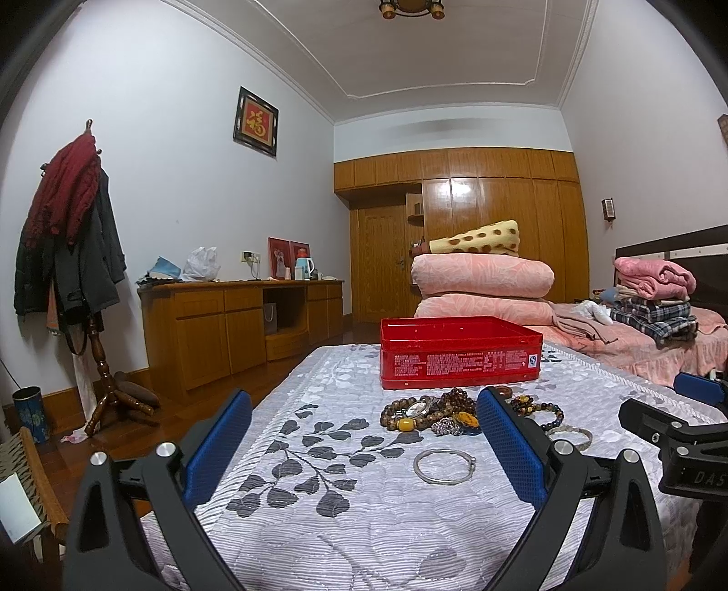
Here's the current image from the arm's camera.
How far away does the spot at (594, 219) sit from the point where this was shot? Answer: About 97.2 inches.
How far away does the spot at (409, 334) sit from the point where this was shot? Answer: About 22.9 inches.
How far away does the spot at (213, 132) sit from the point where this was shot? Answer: About 69.7 inches.
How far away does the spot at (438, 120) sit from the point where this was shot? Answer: About 128.9 inches.
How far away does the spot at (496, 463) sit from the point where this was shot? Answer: About 7.2 inches.
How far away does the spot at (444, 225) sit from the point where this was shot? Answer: About 134.3 inches.
